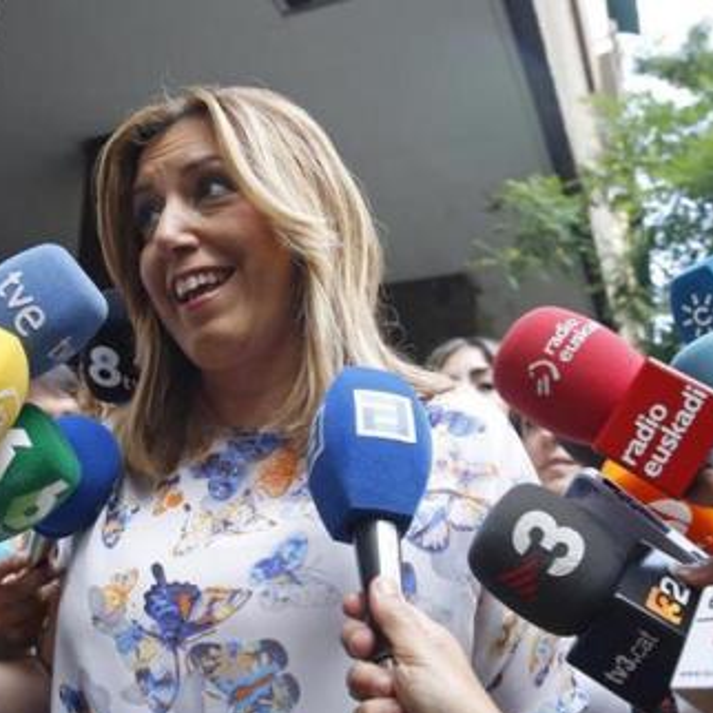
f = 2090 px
Input: Camera-to-red microphone seen at (612, 397) range?
1: 237 centimetres
2: 127 centimetres
3: 68 centimetres
Output: 2
